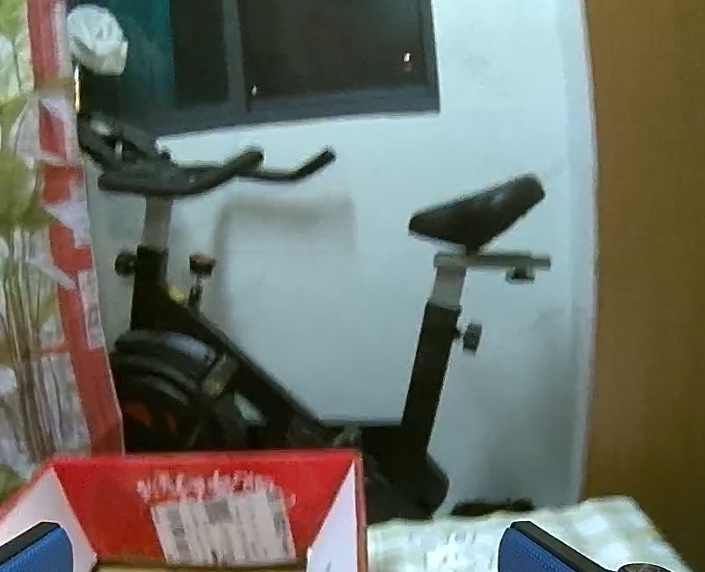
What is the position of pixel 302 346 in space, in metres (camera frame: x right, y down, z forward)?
(-0.115, 0.141, 1.525)

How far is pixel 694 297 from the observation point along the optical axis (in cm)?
72.8

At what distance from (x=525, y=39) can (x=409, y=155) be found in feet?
1.20

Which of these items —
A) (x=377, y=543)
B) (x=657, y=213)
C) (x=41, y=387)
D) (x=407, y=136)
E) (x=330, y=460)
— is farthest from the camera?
(x=407, y=136)

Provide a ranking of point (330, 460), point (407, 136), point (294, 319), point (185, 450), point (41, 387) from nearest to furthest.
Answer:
point (330, 460)
point (41, 387)
point (185, 450)
point (407, 136)
point (294, 319)

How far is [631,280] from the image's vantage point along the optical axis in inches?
29.52

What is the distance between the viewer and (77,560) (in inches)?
21.97

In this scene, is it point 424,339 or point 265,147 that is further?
point 265,147

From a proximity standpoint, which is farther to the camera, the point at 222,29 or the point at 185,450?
the point at 222,29

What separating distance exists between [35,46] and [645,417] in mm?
1130

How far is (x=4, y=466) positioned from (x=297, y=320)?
2.483ft

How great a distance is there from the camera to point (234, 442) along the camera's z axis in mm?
1299

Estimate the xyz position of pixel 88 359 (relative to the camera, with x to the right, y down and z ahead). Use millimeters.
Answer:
(-495, 132, 1160)

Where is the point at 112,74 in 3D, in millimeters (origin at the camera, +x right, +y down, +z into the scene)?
(-616, -578, 1602)

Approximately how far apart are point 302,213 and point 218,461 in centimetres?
96.3

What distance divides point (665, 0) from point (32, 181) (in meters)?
0.99

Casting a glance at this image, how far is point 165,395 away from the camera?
1300 mm

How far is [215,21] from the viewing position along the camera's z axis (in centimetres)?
161.0

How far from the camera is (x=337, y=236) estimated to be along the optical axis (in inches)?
58.08

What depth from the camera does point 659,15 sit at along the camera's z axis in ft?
2.23

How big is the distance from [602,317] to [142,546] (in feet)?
1.93

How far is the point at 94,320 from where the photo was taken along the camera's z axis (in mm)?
1181

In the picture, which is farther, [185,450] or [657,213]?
[185,450]
